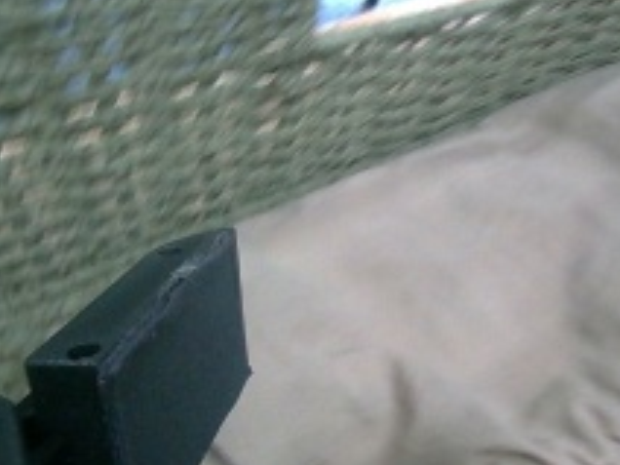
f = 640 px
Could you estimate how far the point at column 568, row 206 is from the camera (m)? Approx. 0.245 m
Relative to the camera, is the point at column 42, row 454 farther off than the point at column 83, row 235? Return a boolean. False
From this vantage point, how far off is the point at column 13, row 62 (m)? Approx. 0.158 m
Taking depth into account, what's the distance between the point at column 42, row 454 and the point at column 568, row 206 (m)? Approx. 0.222 m
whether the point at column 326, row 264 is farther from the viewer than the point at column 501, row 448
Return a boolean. True
